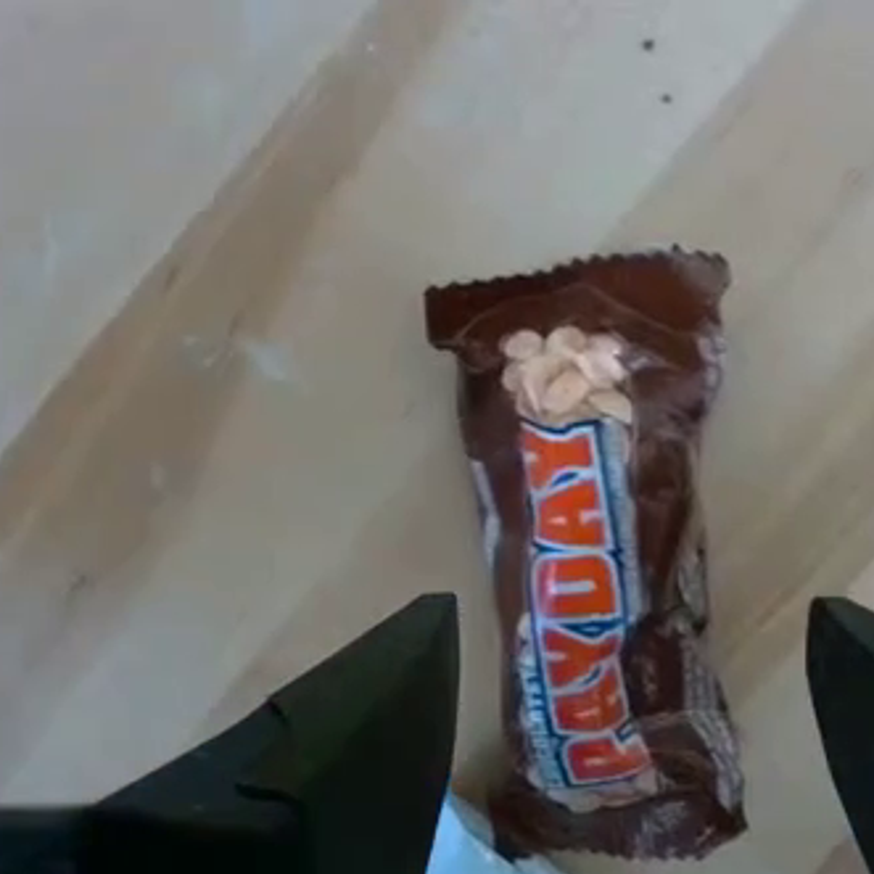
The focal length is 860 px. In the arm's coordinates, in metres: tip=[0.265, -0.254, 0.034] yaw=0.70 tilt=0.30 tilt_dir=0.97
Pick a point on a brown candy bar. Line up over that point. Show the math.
Brown candy bar: at (592, 595)
Where the gripper would land: (607, 597)
Error right in the picture: about -0.002 m
Error up in the picture: about 0.001 m
Picture right, in the arm's axes = (cos(yaw), sin(yaw)) = (cos(0.70), sin(0.70)) = (0.765, 0.644)
Picture up, in the arm's axes = (-sin(yaw), cos(yaw)) = (-0.644, 0.765)
Move = error right * picture right + error up * picture up = -0.002 * (0.765, 0.644) + 0.001 * (-0.644, 0.765) = (-0.002, -0.001) m
Goal = tip + move = (0.265, -0.254) + (-0.002, -0.001) = (0.263, -0.255) m
Length of the move = sqrt((-0.002)^2 + (-0.001)^2) = 0.002 m
Lined up already (within 0.02 m)? 0.002 < 0.02, so yes
